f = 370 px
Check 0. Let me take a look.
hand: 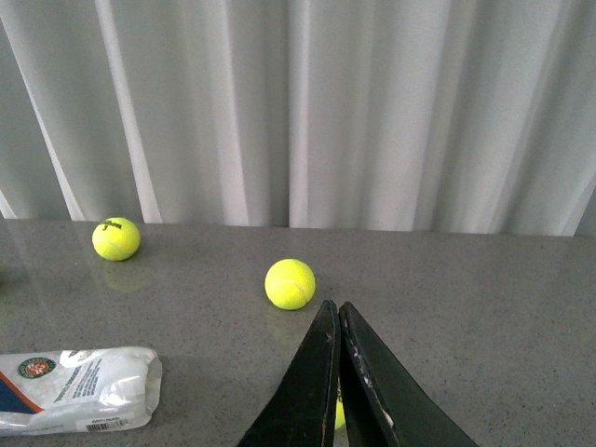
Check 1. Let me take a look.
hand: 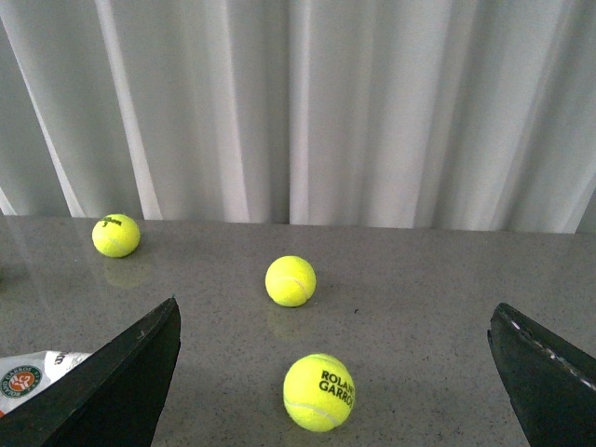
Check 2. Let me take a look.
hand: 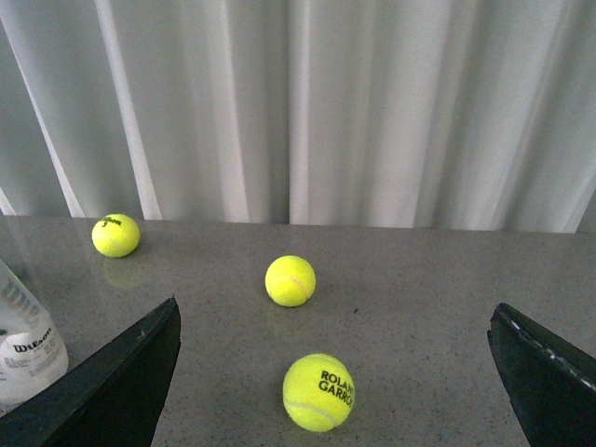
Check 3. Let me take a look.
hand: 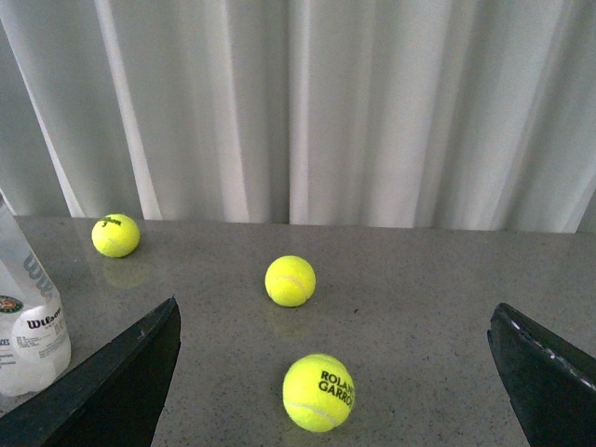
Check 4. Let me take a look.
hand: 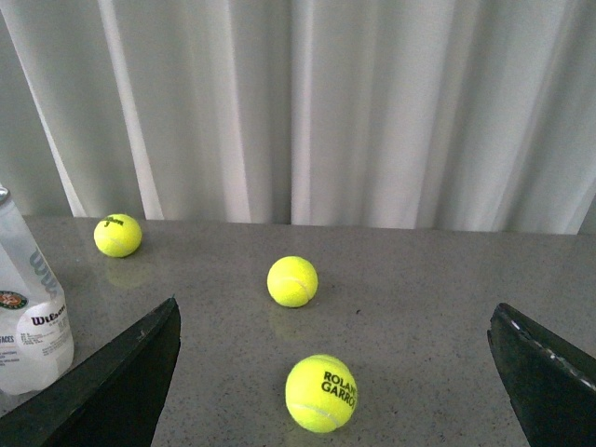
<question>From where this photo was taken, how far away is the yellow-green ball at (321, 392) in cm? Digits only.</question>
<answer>32.0</answer>
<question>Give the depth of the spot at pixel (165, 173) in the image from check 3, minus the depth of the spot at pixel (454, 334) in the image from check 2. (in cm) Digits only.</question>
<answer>20.4</answer>
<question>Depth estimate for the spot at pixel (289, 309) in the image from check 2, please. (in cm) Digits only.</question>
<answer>50.2</answer>
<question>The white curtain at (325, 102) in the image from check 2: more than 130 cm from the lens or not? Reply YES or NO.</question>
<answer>NO</answer>
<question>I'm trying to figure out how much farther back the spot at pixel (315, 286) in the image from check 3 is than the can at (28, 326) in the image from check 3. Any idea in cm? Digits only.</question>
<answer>16.3</answer>
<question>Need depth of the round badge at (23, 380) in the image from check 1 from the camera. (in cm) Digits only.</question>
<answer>35.3</answer>
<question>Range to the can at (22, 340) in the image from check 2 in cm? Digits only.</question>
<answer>34.2</answer>
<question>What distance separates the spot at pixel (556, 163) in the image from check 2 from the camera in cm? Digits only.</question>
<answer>65.0</answer>
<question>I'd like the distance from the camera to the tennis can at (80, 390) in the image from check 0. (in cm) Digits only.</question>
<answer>32.3</answer>
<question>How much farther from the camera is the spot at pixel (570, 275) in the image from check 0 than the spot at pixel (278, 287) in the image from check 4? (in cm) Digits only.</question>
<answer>11.1</answer>
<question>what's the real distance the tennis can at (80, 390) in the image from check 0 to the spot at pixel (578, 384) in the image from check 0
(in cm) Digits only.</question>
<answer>51.3</answer>
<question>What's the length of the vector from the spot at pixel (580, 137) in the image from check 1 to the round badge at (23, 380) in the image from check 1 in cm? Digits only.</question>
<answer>82.8</answer>
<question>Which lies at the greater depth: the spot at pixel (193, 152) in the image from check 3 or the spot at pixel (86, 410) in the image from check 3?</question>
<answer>spot at pixel (193, 152) in the image from check 3</answer>
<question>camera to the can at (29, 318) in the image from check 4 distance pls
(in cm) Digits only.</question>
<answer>34.2</answer>
